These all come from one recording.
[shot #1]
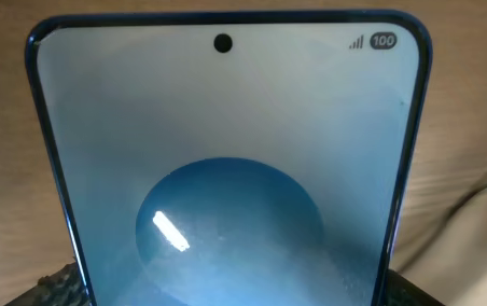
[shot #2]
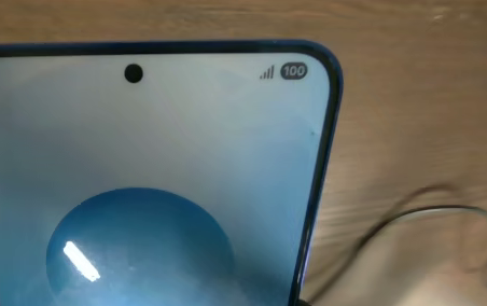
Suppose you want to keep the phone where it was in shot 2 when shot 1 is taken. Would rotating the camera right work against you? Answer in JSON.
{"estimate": "no"}
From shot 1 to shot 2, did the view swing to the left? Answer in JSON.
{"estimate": "no"}
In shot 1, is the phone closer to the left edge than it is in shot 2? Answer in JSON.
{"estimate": "no"}
